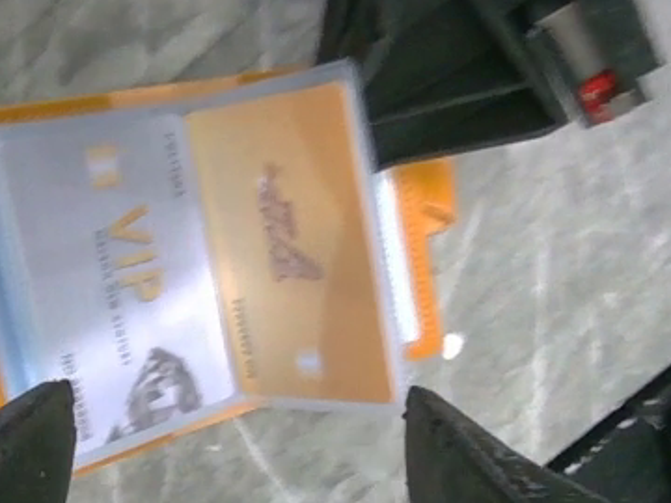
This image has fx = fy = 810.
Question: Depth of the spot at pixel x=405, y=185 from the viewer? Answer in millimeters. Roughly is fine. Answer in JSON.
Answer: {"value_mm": 278}

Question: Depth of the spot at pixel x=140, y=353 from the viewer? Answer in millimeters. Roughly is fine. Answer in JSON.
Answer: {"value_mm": 221}

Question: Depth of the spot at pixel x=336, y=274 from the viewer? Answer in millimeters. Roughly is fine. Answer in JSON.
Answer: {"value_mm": 215}

